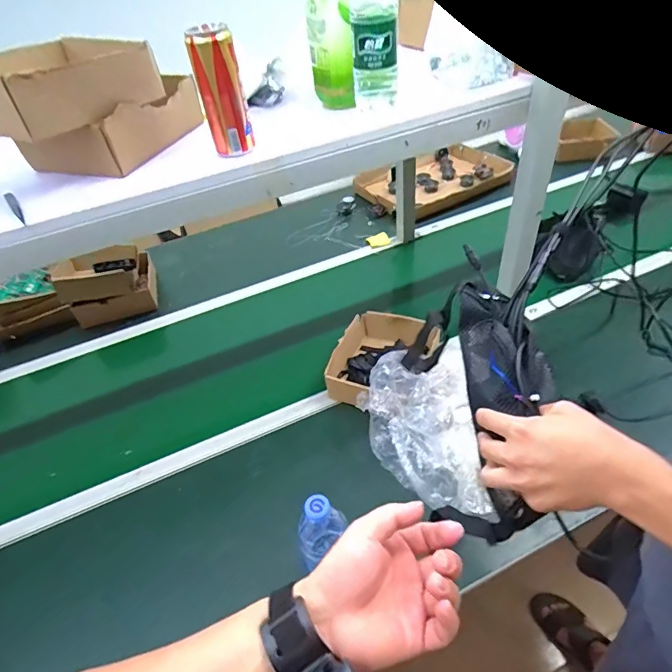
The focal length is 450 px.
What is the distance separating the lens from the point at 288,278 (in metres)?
1.243

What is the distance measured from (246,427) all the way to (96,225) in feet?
1.585

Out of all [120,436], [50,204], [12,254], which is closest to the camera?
[12,254]

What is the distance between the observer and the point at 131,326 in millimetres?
1155

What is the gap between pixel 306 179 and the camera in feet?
2.152

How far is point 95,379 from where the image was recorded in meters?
1.150

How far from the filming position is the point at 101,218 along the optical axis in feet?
1.776

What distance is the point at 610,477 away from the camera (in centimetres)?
37.1

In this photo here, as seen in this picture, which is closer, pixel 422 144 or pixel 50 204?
pixel 50 204

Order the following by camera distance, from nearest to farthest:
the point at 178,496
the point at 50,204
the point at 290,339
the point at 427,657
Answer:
the point at 50,204 < the point at 178,496 < the point at 290,339 < the point at 427,657

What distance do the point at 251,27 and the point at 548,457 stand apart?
49.94 inches

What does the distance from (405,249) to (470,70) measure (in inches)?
25.86

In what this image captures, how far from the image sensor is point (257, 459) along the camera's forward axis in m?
0.857

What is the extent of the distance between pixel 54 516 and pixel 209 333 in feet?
1.800

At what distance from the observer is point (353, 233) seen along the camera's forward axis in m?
1.453

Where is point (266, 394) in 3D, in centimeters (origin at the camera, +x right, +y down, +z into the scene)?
(-17.0, 14.4, 110.7)

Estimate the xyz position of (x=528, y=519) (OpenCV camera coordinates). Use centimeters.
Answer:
(21.2, 20.2, 49.6)

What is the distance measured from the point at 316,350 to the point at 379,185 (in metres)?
0.775

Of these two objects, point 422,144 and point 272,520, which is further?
point 272,520

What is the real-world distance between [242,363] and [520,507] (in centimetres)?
71.7

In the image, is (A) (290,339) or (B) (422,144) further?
(A) (290,339)

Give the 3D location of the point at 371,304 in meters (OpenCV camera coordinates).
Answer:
(0.106, -0.094, 1.346)

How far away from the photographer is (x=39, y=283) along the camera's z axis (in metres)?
1.119
